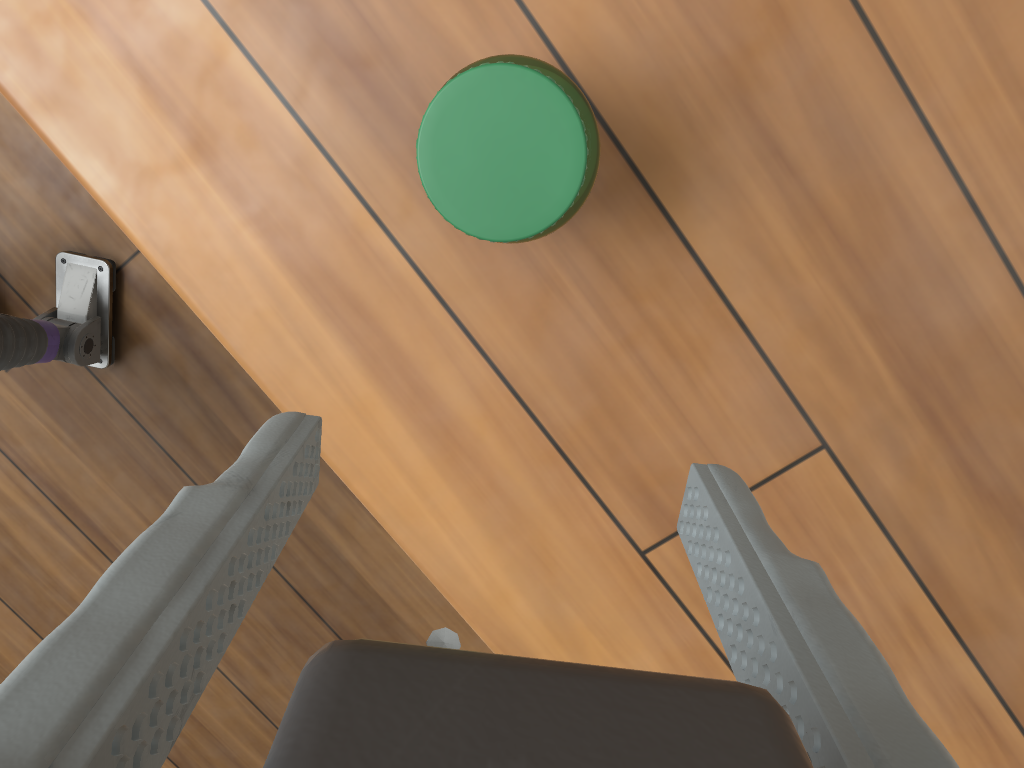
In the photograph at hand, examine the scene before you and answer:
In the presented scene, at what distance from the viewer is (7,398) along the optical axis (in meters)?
1.256

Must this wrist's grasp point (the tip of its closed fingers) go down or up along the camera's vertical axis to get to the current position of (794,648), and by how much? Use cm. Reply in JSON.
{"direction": "down", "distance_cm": 1.8}

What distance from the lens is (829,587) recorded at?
0.404 feet

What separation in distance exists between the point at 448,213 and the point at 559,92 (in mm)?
51

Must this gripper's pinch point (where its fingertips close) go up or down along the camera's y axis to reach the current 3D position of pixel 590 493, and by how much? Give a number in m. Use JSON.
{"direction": "down", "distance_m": 0.033}

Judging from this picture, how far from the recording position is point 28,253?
3.839 ft

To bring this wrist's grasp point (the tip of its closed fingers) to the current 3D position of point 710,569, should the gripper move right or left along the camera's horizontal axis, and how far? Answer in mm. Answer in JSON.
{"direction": "right", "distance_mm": 39}

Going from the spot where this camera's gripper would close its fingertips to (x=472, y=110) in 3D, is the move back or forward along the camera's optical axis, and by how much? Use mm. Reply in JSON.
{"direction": "forward", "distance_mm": 65}

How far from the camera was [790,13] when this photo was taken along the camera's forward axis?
287 millimetres

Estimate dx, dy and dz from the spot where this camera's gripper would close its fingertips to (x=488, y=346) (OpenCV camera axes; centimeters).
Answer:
(-0.9, -3.7, 17.3)

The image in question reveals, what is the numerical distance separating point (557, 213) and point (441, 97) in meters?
0.050

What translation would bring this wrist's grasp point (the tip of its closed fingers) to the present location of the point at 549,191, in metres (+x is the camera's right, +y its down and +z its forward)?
(0.014, -0.081, 0.071)

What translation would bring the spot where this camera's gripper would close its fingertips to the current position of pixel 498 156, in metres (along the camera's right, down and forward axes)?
(-0.002, -0.091, 0.069)

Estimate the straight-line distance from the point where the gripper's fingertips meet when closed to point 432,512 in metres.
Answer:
0.211

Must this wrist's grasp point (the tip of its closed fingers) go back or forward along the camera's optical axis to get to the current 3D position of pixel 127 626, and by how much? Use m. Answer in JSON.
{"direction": "back", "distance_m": 0.076}

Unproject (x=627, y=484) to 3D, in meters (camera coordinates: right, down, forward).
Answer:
(0.055, 0.048, 0.357)

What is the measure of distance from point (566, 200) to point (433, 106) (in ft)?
0.165

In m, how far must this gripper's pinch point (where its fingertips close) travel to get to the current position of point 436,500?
0.207

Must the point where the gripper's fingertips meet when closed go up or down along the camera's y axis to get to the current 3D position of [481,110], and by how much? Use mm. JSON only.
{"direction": "up", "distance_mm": 104}

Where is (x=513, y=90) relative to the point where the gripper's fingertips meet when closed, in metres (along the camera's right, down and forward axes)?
(0.002, -0.109, 0.062)
